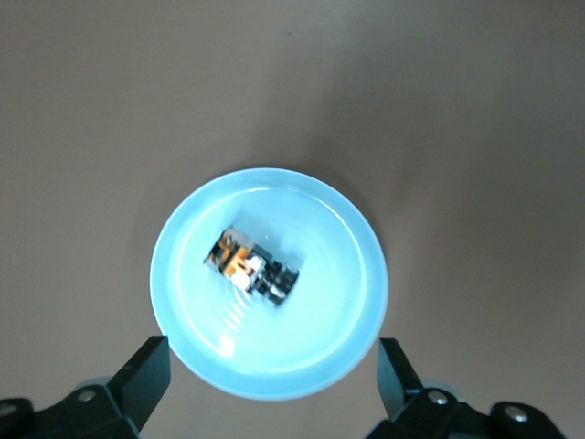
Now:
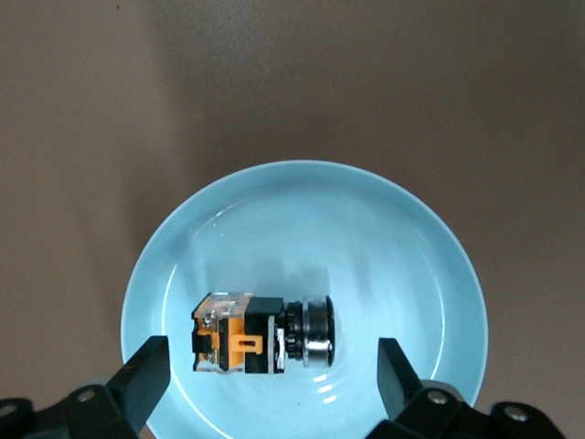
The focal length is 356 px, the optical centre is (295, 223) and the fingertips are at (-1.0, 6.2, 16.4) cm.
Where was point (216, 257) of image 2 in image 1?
[247, 209]
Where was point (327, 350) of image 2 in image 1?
[280, 298]
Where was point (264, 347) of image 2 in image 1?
[249, 274]
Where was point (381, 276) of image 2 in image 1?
[333, 278]
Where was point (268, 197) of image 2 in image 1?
[298, 194]
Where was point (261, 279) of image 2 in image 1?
[266, 237]
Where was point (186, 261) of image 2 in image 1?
[230, 200]
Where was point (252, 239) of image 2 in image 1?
[276, 212]
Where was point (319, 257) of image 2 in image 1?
[306, 246]
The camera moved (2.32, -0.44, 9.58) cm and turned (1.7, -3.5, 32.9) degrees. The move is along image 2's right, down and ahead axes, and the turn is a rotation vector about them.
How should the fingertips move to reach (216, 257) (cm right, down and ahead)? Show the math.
Match in image 1: (247, 209)
Lens distortion: small
With the camera's turn undone = (247, 209) rotated by (-1.7, 3.5, -32.9) degrees = (271, 241)
Shift in x = 271 - 216 = 55 px
Pixels from centre = 271 - 295 = -24 px
Depth = (focal length · move right - pixels from centre · move ahead) / shift = (356 · 2.32 - (-24) · 9.58) / 55 = (825.92 - (-229.92)) / 55 = 1055.84 / 55 = 19.2 cm
Right of the camera = (x - centre x) · depth / focal length = (216 - 295) · 19.2 / 356 = -4.3 cm
Down from the camera = (y - centre y) · depth / focal length = (257 - 223) · 19.2 / 356 = 1.8 cm
Offset = (right, down, depth) - fingertips = (-4.3, 1.8, 19.2) - (-1.0, 6.2, 16.4) = (-3.3, -4.4, 2.8) cm
Between the fingers? no
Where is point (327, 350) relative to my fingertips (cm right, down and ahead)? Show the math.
Match in image 1: (280, 298)
Lens distortion: small
With the camera's turn undone = (280, 298) rotated by (-1.7, 3.5, -32.9) degrees = (347, 299)
Shift in y = 299 - 350 = -51 px
Pixels from centre = 299 - 223 = 76 px
Depth = (focal length · move down - pixels from centre · move ahead) / shift = (356 · (-0.44) - 76 · 9.58) / (-51) = (-156.64 - 728.08) / (-51) = -884.72 / (-51) = 17.3 cm
Right of the camera = (x - centre x) · depth / focal length = (327 - 295) · 17.3 / 356 = 1.6 cm
Down from the camera = (y - centre y) · depth / focal length = (350 - 223) · 17.3 / 356 = 6.2 cm
Offset = (right, down, depth) - fingertips = (1.6, 6.2, 17.3) - (-1.0, 6.2, 16.4) = (2.6, 0.0, 0.9) cm
Between the fingers? maybe
